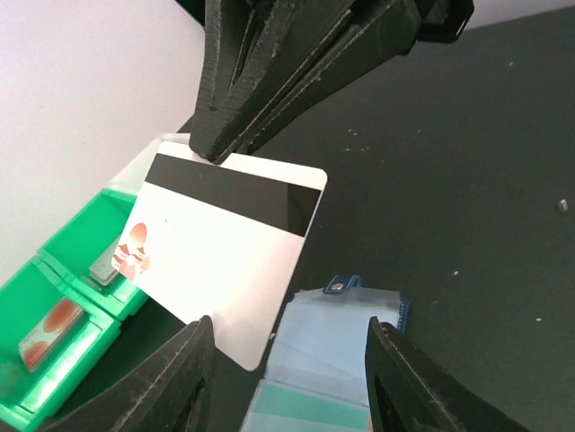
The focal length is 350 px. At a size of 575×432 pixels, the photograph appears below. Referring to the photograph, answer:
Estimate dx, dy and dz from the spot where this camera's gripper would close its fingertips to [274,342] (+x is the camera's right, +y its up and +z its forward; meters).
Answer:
(-0.012, -0.068, 0.192)

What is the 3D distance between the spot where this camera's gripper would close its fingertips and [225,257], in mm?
30

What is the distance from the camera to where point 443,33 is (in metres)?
0.135

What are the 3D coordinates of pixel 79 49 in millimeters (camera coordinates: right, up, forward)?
(-363, 295, 607)

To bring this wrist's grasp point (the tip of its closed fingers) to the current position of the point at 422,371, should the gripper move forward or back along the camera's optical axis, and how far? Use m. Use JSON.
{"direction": "back", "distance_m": 0.031}

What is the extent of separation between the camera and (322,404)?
237 mm

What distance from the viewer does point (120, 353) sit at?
378 millimetres

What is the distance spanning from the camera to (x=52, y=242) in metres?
0.460

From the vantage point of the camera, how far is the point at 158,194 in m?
0.131

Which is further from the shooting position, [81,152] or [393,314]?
[81,152]

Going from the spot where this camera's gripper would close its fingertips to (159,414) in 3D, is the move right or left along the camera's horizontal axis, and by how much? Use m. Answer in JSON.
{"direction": "left", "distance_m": 0.023}

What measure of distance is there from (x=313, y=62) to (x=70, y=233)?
48.1cm

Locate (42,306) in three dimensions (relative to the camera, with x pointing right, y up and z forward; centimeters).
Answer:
(-32.8, -11.7, 46.6)

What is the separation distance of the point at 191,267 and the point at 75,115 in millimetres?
639

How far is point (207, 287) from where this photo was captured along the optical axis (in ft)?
0.345

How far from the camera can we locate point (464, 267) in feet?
0.888

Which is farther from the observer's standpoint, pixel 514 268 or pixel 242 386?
pixel 242 386

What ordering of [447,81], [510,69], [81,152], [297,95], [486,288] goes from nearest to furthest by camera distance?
[297,95] → [486,288] → [510,69] → [447,81] → [81,152]

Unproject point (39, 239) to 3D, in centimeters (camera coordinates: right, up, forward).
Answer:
(-42.1, -3.5, 58.9)

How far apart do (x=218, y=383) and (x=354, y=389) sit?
4.89 inches

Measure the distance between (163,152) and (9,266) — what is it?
1.939 ft

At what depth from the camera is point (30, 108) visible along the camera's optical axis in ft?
1.844

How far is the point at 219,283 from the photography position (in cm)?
10.2

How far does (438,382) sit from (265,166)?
0.069 metres

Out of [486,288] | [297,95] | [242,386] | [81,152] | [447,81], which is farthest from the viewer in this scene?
[81,152]

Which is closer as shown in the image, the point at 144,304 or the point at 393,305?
the point at 393,305

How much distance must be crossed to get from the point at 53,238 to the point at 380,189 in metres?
0.420
